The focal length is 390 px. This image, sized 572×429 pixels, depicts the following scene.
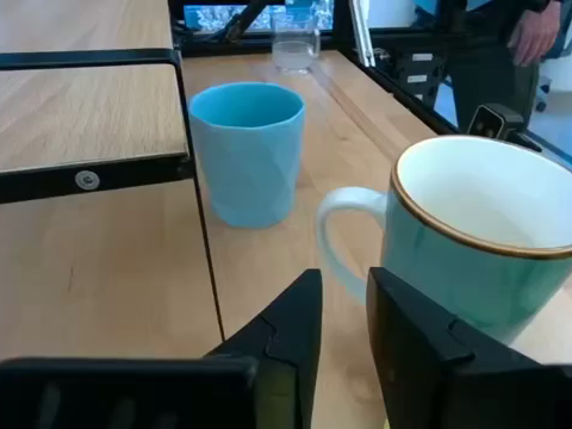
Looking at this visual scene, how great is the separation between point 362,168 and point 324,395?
0.807 ft

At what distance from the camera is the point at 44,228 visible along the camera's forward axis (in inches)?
12.89

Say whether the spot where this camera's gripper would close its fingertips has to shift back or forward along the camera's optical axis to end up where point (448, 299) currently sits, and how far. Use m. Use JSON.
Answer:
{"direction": "forward", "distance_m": 0.075}

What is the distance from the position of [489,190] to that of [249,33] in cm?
65.9

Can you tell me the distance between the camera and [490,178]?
0.206 m

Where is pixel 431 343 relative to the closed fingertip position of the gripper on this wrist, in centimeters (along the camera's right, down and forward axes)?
(0.7, 0.1, -4.7)

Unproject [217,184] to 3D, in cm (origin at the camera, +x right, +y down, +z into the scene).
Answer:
(-5.3, -2.4, 30.8)

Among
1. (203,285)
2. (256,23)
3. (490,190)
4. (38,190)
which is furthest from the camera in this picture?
(256,23)

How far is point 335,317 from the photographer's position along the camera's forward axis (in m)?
0.257

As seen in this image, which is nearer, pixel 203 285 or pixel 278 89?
pixel 203 285

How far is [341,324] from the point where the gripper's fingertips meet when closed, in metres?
0.154

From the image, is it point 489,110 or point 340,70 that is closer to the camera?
point 489,110

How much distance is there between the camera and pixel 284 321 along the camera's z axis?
71 millimetres

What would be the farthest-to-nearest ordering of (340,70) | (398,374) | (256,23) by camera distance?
1. (256,23)
2. (340,70)
3. (398,374)

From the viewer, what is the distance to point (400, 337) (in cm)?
7.4

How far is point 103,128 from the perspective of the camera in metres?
0.146

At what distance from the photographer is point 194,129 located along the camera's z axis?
0.917 feet

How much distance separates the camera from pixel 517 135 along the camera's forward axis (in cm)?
38.8

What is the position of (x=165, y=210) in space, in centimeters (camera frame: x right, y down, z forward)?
(-10.5, -0.4, 34.6)

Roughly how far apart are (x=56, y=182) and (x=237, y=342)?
102mm

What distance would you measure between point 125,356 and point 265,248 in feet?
0.403

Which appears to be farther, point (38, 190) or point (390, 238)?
point (390, 238)

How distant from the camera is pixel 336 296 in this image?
0.886 ft

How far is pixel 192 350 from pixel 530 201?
0.691ft

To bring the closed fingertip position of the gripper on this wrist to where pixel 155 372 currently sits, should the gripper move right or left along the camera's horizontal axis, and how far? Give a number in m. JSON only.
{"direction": "left", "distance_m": 0.029}

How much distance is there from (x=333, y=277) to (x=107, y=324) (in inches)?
6.08

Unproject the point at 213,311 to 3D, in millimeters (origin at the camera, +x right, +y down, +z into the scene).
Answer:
(-48, 65, 261)
